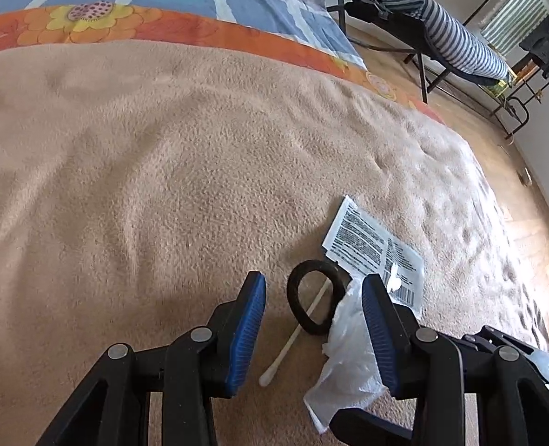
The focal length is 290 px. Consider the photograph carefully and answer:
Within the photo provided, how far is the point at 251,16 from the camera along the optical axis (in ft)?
1.114

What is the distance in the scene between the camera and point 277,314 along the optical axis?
0.132 meters

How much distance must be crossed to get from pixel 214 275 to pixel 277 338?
0.135ft

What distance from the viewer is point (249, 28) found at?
0.921ft

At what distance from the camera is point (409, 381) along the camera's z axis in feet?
0.200

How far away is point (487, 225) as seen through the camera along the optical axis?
28.0cm

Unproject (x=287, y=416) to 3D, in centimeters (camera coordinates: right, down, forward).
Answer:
(0.3, 8.9, 11.0)

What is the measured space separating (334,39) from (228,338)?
49.6 centimetres

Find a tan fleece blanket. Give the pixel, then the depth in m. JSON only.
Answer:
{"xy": [134, 174], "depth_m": 0.130}

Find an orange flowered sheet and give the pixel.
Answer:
(77, 19)

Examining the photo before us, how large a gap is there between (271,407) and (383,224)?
0.144m

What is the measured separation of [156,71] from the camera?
0.532 feet

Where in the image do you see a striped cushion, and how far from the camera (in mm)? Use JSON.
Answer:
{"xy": [459, 39], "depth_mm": 578}

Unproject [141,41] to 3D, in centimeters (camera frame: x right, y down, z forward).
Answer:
(-10.5, -13.1, 16.6)

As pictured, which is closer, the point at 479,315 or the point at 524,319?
the point at 479,315

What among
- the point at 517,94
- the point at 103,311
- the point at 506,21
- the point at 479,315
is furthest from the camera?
the point at 517,94

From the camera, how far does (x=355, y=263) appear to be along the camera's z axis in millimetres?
165

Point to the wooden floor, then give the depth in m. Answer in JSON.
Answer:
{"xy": [538, 231], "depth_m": 1.317}

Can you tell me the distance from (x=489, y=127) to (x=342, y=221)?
247.7 cm

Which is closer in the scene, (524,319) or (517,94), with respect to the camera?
(524,319)

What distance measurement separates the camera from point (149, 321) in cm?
10.6
